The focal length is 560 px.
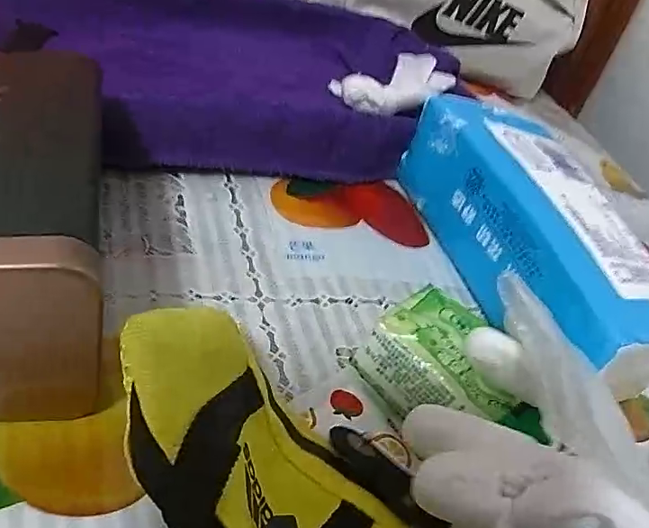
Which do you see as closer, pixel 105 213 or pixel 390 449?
pixel 390 449

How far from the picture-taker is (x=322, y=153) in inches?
10.53

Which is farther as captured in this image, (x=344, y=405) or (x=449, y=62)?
(x=449, y=62)

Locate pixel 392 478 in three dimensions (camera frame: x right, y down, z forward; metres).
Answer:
(0.021, 0.059, 0.147)

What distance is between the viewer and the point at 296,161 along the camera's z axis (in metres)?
0.26

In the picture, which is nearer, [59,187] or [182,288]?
[59,187]

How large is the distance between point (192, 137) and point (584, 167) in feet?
1.33

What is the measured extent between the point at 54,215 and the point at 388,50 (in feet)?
1.19

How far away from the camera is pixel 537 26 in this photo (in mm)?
512

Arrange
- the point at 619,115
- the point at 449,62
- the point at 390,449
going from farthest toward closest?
the point at 619,115 → the point at 449,62 → the point at 390,449

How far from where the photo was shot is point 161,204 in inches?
9.02

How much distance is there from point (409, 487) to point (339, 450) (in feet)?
0.08

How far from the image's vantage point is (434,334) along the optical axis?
0.18 meters

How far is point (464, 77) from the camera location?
0.54 m

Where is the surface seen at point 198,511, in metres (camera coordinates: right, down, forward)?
(-0.024, 0.048, 0.099)

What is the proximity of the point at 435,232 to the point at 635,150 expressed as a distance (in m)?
0.57

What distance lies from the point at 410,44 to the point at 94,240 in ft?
1.21

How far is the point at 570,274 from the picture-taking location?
0.20m

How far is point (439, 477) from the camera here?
13.6 centimetres

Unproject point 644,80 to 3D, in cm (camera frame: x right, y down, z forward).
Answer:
(44.7, -27.7, 64.9)

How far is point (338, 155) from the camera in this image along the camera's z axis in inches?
10.73

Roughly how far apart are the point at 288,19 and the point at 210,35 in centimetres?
7.0

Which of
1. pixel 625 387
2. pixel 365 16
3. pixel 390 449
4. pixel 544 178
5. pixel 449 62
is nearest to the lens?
pixel 390 449
